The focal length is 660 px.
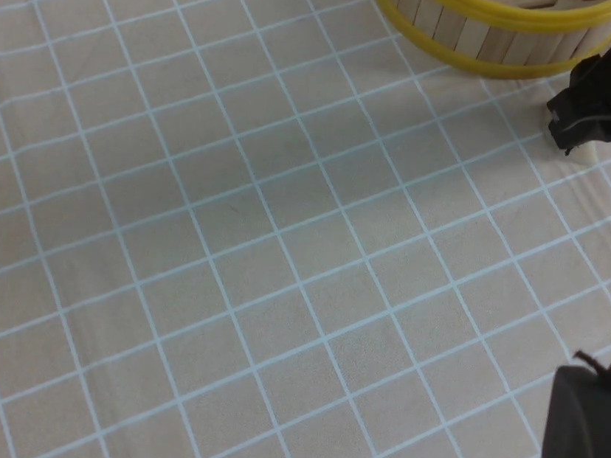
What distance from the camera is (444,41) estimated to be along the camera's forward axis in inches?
19.69

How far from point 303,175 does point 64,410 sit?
216 mm

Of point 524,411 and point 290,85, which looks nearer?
point 524,411

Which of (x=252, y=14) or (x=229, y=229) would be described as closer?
(x=229, y=229)

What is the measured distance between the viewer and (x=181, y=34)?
517 mm

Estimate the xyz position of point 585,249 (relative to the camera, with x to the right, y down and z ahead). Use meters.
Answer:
(0.200, 0.015, 0.468)

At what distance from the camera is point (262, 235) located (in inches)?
17.92

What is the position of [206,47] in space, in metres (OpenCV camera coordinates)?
(-0.074, -0.137, 0.514)

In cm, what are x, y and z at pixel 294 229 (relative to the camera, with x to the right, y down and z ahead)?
(-0.8, 0.0, 45.9)

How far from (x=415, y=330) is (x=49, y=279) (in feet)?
0.779

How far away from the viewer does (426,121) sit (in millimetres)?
502

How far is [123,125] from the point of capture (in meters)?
0.482

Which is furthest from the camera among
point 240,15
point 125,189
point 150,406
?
point 240,15

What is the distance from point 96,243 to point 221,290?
88 mm

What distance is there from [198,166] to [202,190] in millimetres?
19

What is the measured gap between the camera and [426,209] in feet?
1.549

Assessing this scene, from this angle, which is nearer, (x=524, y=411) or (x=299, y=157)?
(x=524, y=411)

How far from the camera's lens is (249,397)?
41.1 cm

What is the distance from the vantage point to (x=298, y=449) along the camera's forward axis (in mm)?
400

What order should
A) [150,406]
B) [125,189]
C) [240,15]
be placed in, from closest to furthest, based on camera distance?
[150,406]
[125,189]
[240,15]

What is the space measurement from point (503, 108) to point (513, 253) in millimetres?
121

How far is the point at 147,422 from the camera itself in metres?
0.401

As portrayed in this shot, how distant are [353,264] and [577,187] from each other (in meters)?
0.181
